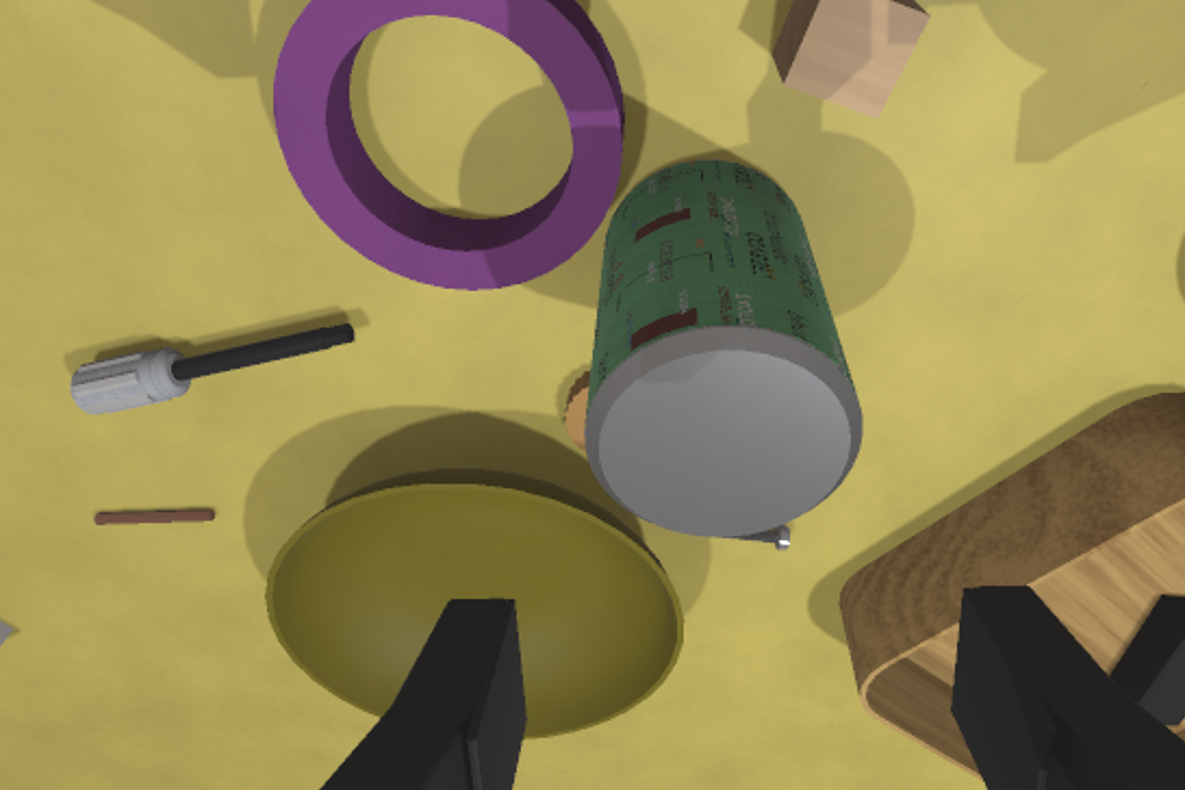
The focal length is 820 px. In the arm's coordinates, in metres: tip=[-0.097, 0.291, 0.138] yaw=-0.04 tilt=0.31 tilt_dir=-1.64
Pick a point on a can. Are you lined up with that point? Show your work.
Can: at (717, 359)
Spot straight below the gripper: (711, 361)
Gap right in the picture ≈ 0.002 m
Gap up in the picture ≈ 0.001 m
Picture right, in the arm's axes = (cos(yaw), sin(yaw)) = (cos(-0.04), sin(-0.04)) = (0.999, -0.040)
Picture up, in the arm's axes = (-sin(yaw), cos(yaw)) = (0.040, 0.999)
Move = gap right · picture right + gap up · picture up = 0.002 · (0.999, -0.040) + 0.001 · (0.040, 0.999) = (0.002, 0.001) m
New position = tip + move = (-0.097, 0.291) + (0.002, 0.001) = (-0.095, 0.292) m
Length of the move = √(0.002² + 0.001²) = 0.002 m
Lined up (within 0.02 m)? 0.002 < 0.02, so yes
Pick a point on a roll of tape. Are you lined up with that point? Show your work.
Roll of tape: at (363, 187)
Spot straight below the gripper: (711, 361)
Gap right in the picture ≈ -0.110 m
Gap up in the picture ≈ 0.007 m
Picture right, in the arm's axes = (cos(yaw), sin(yaw)) = (cos(-0.04), sin(-0.04)) = (0.999, -0.040)
Picture up, in the arm's axes = (-sin(yaw), cos(yaw)) = (0.040, 0.999)
Move = gap right · picture right + gap up · picture up = -0.110 · (0.999, -0.040) + 0.007 · (0.040, 0.999) = (-0.110, 0.011) m
New position = tip + move = (-0.097, 0.291) + (-0.110, 0.011) = (-0.207, 0.302) m
Length of the move = √((-0.110)² + 0.011²) = 0.111 m
Lined up (within 0.02 m)? 0.111 ≥ 0.02, so no
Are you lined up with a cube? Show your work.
Cube: at (847, 37)
Spot straight below the gripper: (711, 361)
Gap right in the picture ≈ 0.042 m
Gap up in the picture ≈ 0.053 m
Picture right, in the arm's axes = (cos(yaw), sin(yaw)) = (cos(-0.04), sin(-0.04)) = (0.999, -0.040)
Picture up, in the arm's axes = (-sin(yaw), cos(yaw)) = (0.040, 0.999)
Move = gap right · picture right + gap up · picture up = 0.042 · (0.999, -0.040) + 0.053 · (0.040, 0.999) = (0.044, 0.051) m
New position = tip + move = (-0.097, 0.291) + (0.044, 0.051) = (-0.053, 0.342) m
Length of the move = √(0.044² + 0.051²) = 0.067 m
Lined up (within 0.02 m)? 0.067 ≥ 0.02, so no
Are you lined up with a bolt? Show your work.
Bolt: at (769, 537)
Spot straight below the gripper: (711, 361)
Gap right in the picture ≈ 0.033 m
Gap up in the picture ≈ -0.179 m
Picture right, in the arm's axes = (cos(yaw), sin(yaw)) = (cos(-0.04), sin(-0.04)) = (0.999, -0.040)
Picture up, in the arm's axes = (-sin(yaw), cos(yaw)) = (0.040, 0.999)
Move = gap right · picture right + gap up · picture up = 0.033 · (0.999, -0.040) + (-0.179) · (0.040, 0.999) = (0.026, -0.180) m
New position = tip + move = (-0.097, 0.291) + (0.026, -0.180) = (-0.071, 0.111) m
Length of the move = √(0.026² + (-0.180)²) = 0.182 m
Lined up (within 0.02 m)? 0.182 ≥ 0.02, so no
